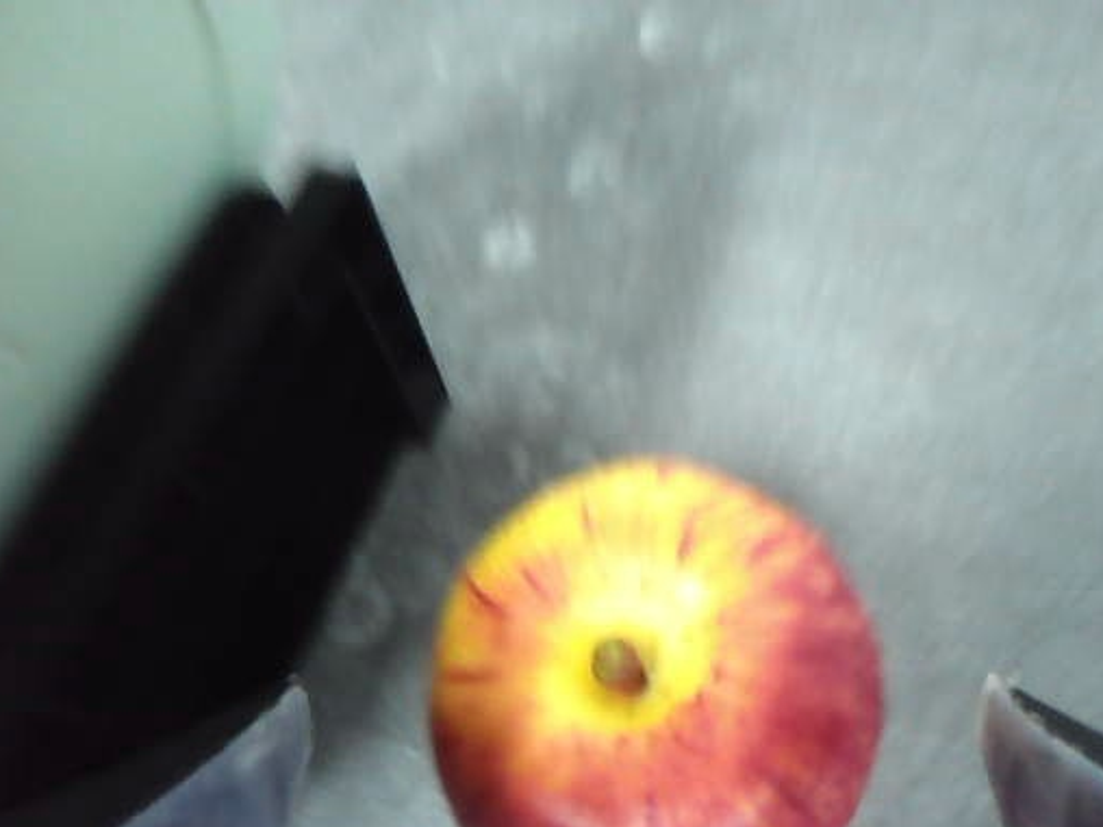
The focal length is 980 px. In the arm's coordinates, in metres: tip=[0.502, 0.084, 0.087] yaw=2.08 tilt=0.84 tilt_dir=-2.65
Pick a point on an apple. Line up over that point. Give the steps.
Apple: pixel (658, 691)
Spot straight below the gripper: (656, 709)
Error right in the image: about 0.001 m
Error up in the image: about 0.003 m
Image right, in the arm's axes = (cos(yaw), sin(yaw)) = (cos(2.08), sin(2.08)) = (-0.487, 0.873)
Image up, in the arm's axes = (-sin(yaw), cos(yaw)) = (-0.873, -0.487)
Move = error right * image right + error up * image up = 0.001 * (-0.487, 0.873) + 0.003 * (-0.873, -0.487) = (-0.003, -0.001) m
New position = tip + move = (0.502, 0.084) + (-0.003, -0.001) = (0.499, 0.083) m
Length of the move = sqrt((-0.003)^2 + (-0.001)^2) = 0.003 m
Lined up already (within 0.02 m)? 0.003 < 0.02, so yes
